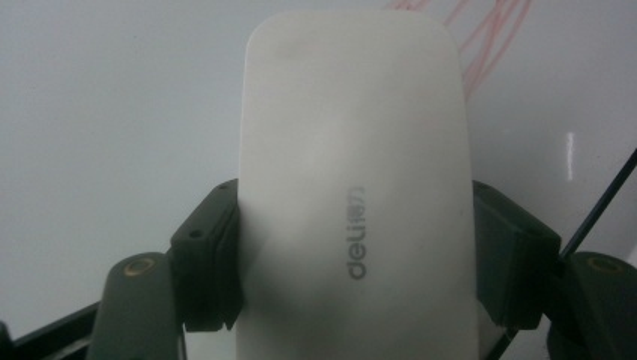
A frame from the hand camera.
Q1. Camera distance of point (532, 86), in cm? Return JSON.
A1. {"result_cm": 11.7}

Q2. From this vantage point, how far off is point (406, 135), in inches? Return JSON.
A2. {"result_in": 3.3}

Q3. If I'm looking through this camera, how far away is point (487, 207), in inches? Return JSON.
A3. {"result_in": 3.0}

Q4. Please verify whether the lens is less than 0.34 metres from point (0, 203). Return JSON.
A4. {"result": true}

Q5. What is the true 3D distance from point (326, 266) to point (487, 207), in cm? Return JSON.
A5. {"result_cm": 4.1}

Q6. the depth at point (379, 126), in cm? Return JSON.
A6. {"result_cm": 8.4}

